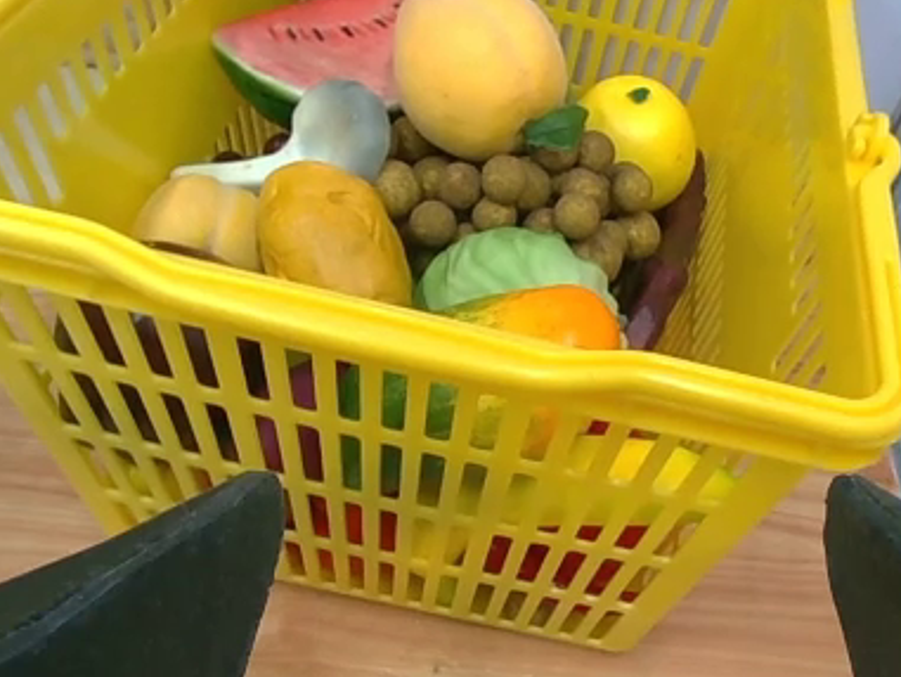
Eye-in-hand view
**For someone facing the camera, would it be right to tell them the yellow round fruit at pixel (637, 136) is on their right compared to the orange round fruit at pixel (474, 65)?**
no

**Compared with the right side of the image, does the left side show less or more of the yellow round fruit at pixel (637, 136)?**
less

